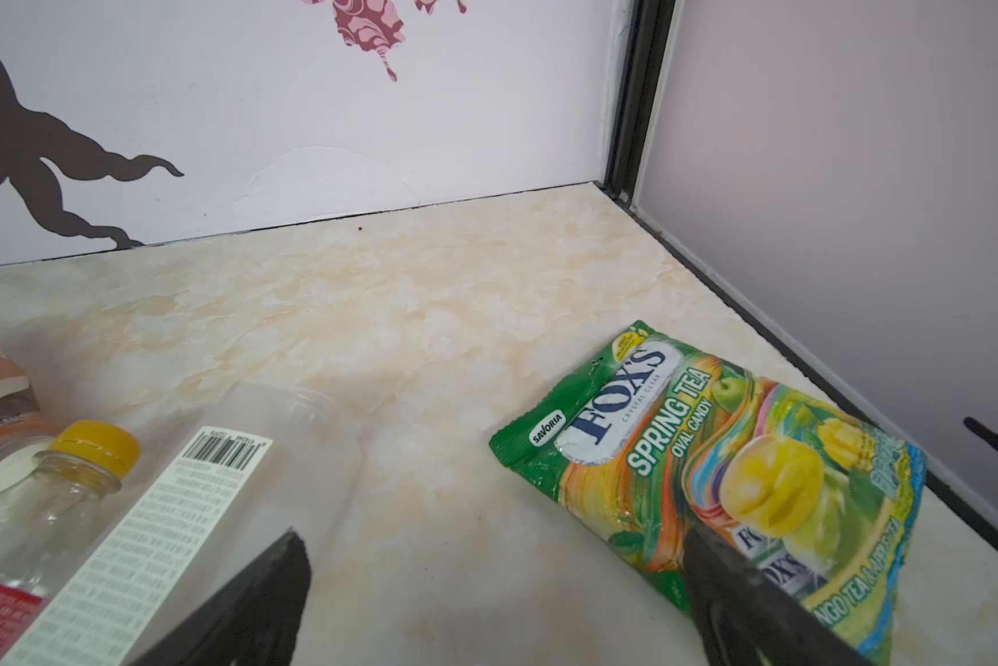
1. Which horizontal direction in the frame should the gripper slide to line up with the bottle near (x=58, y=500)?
Left
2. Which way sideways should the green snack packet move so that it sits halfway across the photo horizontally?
Left
